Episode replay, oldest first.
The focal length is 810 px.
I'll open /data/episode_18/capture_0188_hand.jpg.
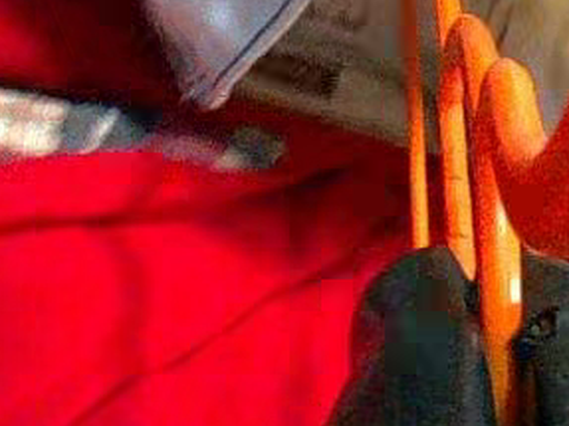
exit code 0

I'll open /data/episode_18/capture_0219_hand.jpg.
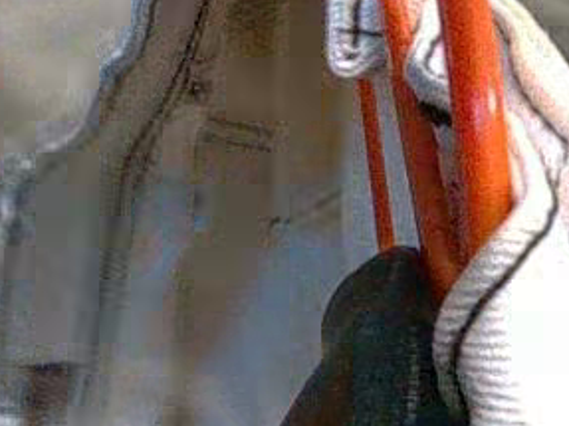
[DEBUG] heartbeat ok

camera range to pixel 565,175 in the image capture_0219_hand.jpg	6.8 cm
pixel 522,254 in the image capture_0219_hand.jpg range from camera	5.9 cm
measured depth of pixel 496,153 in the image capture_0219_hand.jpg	6.3 cm
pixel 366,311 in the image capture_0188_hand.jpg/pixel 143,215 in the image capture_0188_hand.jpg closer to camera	pixel 366,311 in the image capture_0188_hand.jpg
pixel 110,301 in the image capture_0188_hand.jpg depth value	19.3 cm
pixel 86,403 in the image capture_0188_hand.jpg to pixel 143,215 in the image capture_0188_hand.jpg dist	5.2 cm
